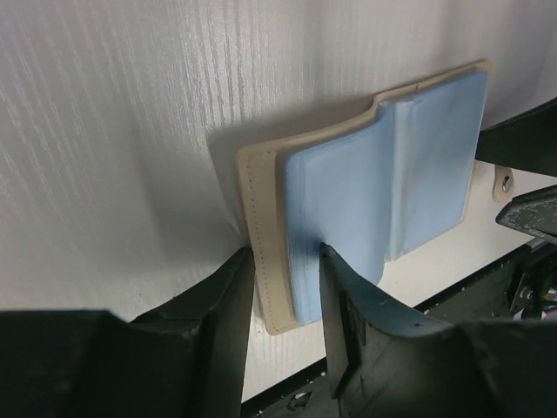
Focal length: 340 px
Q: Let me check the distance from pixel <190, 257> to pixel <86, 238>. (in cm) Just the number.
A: 4
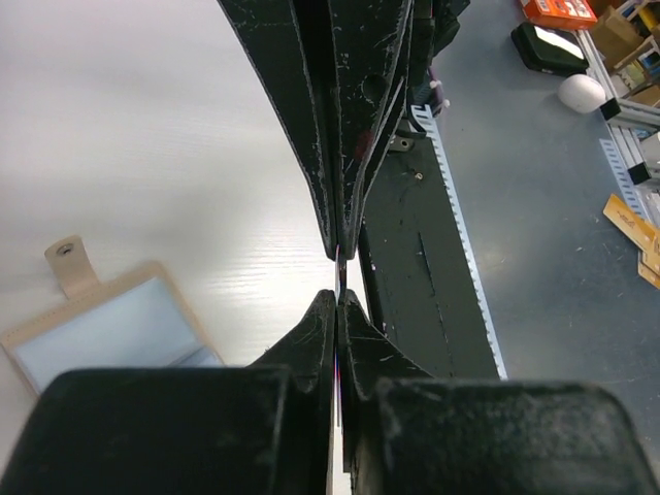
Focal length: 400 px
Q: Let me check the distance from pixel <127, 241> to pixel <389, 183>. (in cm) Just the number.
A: 25
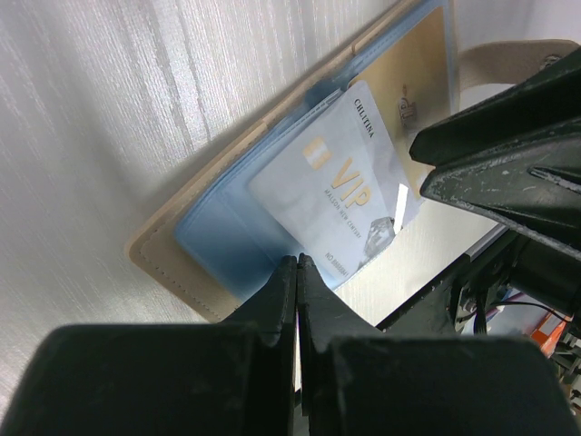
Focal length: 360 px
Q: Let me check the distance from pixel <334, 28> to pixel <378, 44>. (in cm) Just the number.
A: 2
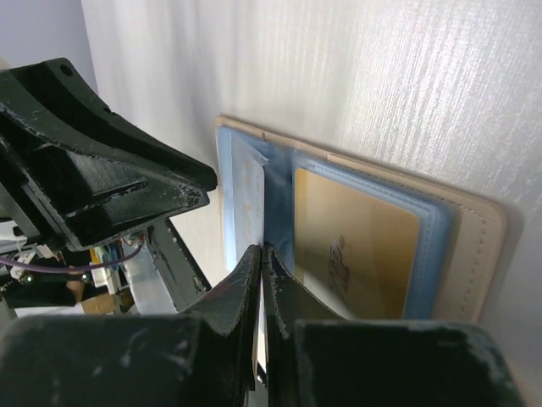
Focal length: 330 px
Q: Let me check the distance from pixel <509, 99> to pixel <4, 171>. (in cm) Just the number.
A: 22
